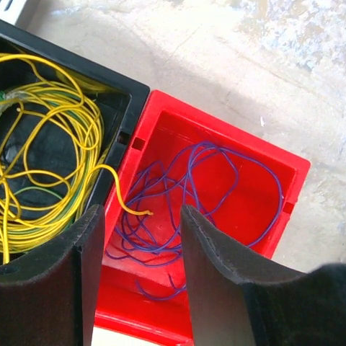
Depth reading at the red bin at pixel 296,173? Tell me briefly. -> Depth: 210 mm.
Side offset from my fingertips to the red bin at pixel 296,173? Tell me briefly. -> About 103 mm to the right, I think.
